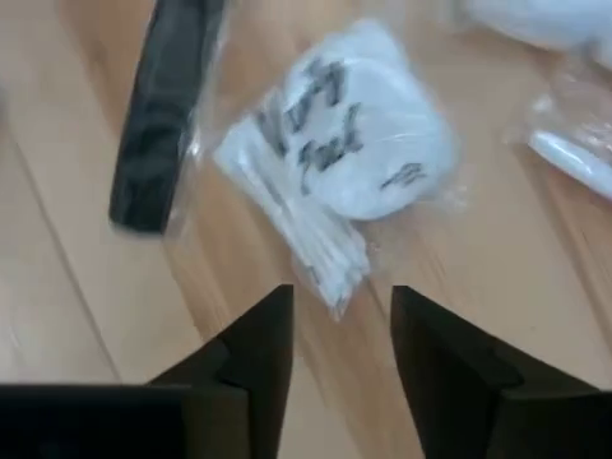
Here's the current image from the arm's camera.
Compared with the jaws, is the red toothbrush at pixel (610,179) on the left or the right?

right

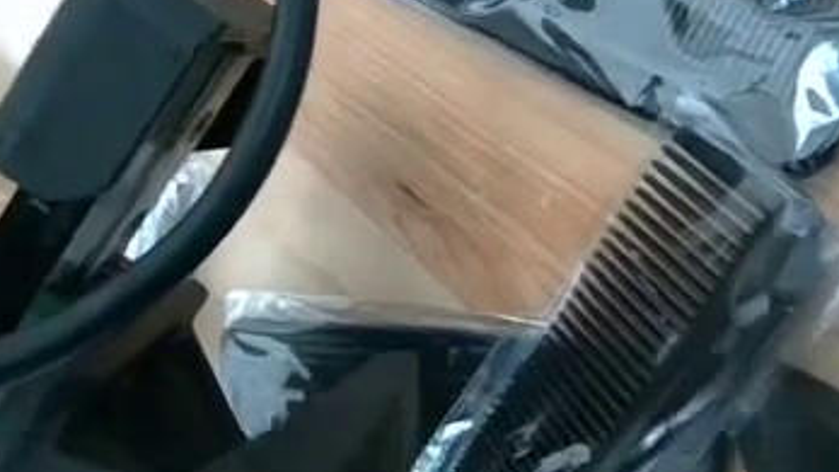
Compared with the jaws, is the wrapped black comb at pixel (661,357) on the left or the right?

right

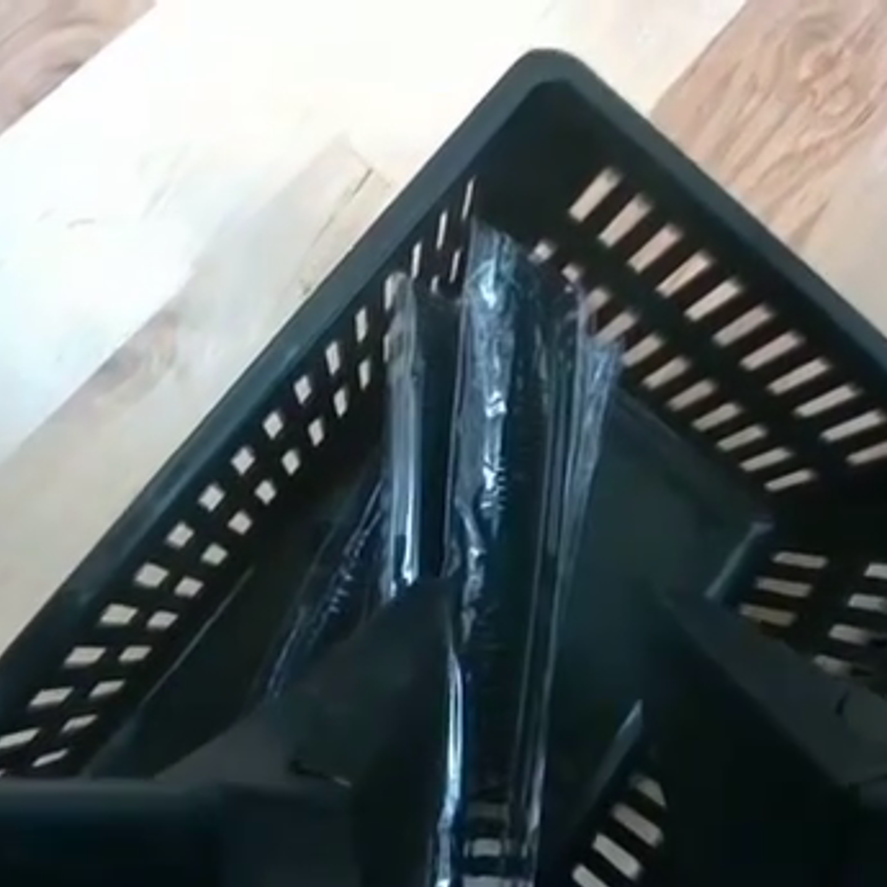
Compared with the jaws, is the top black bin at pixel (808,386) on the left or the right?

right

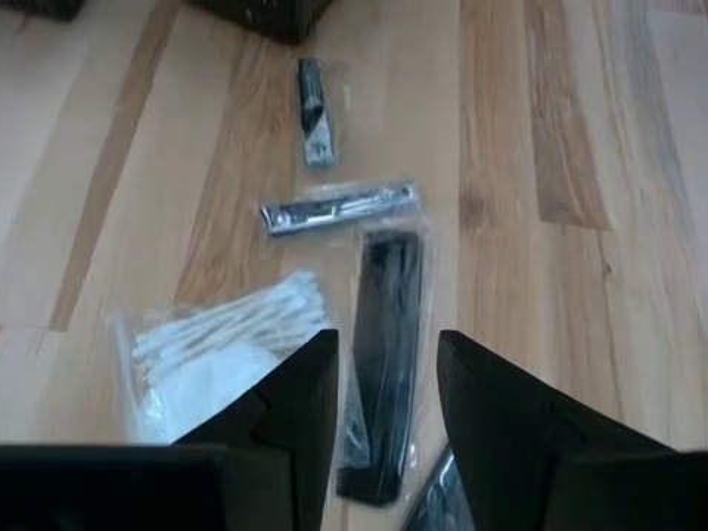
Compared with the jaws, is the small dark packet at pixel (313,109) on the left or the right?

left

